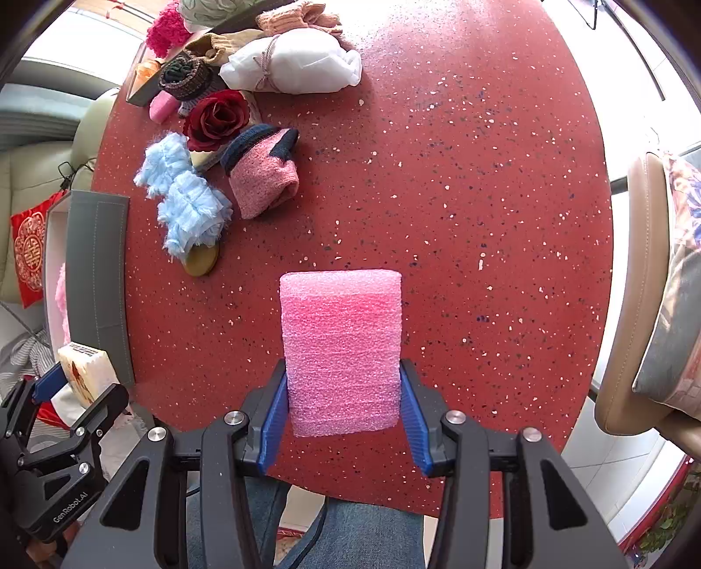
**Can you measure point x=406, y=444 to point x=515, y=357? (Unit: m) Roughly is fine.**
0.11 m

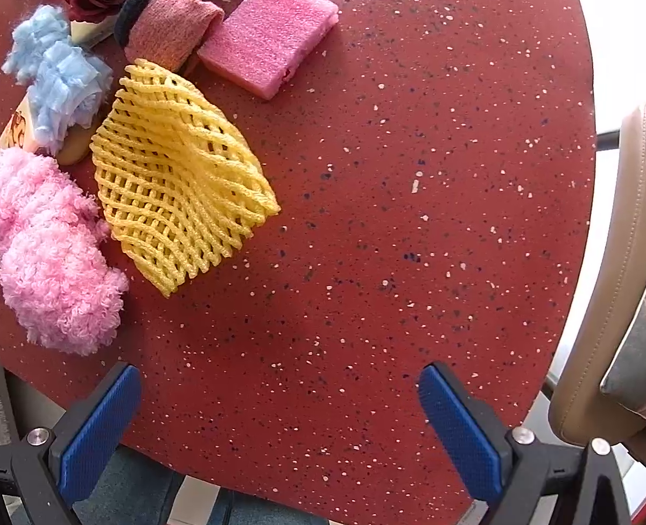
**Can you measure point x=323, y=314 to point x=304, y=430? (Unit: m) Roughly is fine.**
0.08 m

